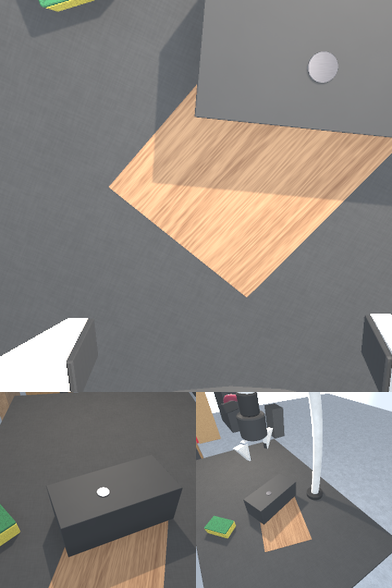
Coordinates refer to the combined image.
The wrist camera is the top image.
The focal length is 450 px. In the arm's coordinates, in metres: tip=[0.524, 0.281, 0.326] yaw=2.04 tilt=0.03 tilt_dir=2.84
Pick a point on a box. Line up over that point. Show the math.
Box: at (377, 54)
Where the gripper would land: (219, 130)
Offset right in the picture ≈ 0.127 m
Offset up in the picture ≈ 0.074 m
Picture right, in the arm's axes = (cos(yaw), sin(yaw)) = (cos(2.04), sin(2.04)) = (-0.452, 0.892)
Picture up, in the arm's axes = (-sin(yaw), cos(yaw)) = (-0.892, -0.452)
Move = offset right * picture right + offset up * picture up = 0.127 * (-0.452, 0.892) + 0.074 * (-0.892, -0.452) = (-0.123, 0.080) m
Target = tip + move = (0.524, 0.281) + (-0.123, 0.080) = (0.401, 0.361) m
Distance to move = sqrt((-0.123)^2 + 0.080^2) = 0.147 m
Lined up to begin with (within 0.02 m)? 0.147 >= 0.02, so no
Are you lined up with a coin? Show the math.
Coin: at (322, 66)
Where the gripper would land: (219, 130)
Offset right in the picture ≈ 0.082 m
Offset up in the picture ≈ 0.065 m
Picture right, in the arm's axes = (cos(yaw), sin(yaw)) = (cos(2.04), sin(2.04)) = (-0.452, 0.892)
Picture up, in the arm's axes = (-sin(yaw), cos(yaw)) = (-0.892, -0.452)
Move = offset right * picture right + offset up * picture up = 0.082 * (-0.452, 0.892) + 0.065 * (-0.892, -0.452) = (-0.095, 0.044) m
Target = tip + move = (0.524, 0.281) + (-0.095, 0.044) = (0.429, 0.325) m
Distance to move = sqrt((-0.095)^2 + 0.044^2) = 0.105 m
Lined up (within 0.02 m)? 0.105 >= 0.02, so no
